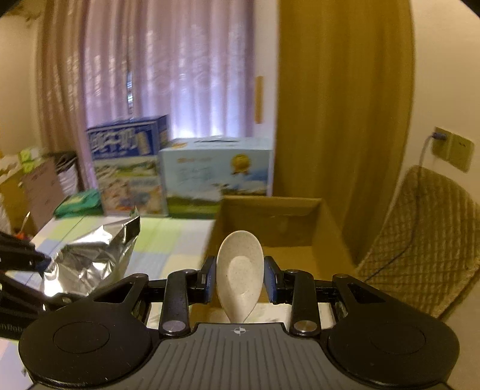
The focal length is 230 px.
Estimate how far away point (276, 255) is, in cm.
48.2
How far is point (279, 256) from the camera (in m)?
0.480
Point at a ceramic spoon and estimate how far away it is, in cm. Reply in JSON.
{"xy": [240, 253], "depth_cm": 14.4}
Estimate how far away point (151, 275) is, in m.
0.427
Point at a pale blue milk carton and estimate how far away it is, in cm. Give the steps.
Location: (202, 169)
Endpoints: (164, 180), (271, 174)
Apparent span = sqrt((271 - 164)^2 + (180 - 174)^2) = 107 px
Actual span ≈ 26.8 cm
Depth = focal length * actual span / apparent span = 230 * 26.8 / 107 = 57.6 cm
